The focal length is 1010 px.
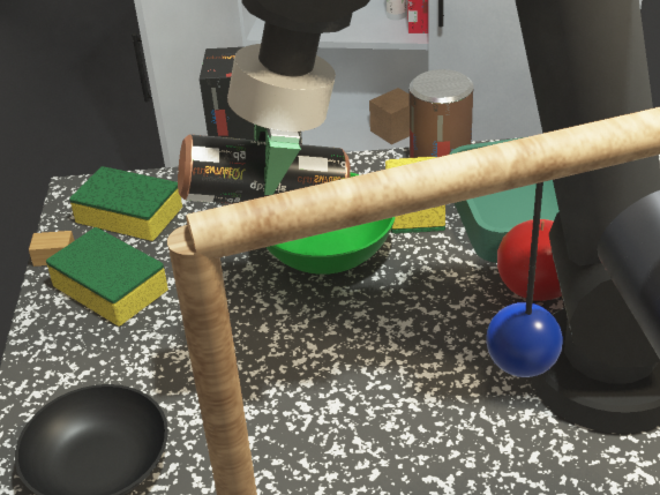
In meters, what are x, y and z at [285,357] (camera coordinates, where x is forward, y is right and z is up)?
(1.001, -0.044, -0.108)

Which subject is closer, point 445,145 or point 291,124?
point 291,124

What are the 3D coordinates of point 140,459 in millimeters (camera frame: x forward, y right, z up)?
(901, -170, -191)

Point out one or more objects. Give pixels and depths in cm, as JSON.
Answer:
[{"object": "can", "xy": [246, 169], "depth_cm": 79.0}, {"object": "sponge", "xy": [107, 276], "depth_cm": 105.3}, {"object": "bowl", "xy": [91, 444], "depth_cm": 91.9}]

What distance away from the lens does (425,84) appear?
118.1 centimetres

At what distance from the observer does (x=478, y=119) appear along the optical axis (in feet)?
7.74

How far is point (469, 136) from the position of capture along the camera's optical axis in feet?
3.95

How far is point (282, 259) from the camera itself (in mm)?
1059

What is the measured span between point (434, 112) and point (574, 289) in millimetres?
386

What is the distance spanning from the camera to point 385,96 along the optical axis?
250.9 centimetres

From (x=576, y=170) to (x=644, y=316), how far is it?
13.4cm

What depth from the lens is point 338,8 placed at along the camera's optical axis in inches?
26.98

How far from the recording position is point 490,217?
1.15 metres

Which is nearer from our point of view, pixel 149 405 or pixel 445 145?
pixel 149 405

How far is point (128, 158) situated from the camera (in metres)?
2.55

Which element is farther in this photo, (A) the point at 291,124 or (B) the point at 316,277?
(B) the point at 316,277

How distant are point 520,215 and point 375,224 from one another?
0.17 m

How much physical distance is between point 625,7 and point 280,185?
28.5 centimetres
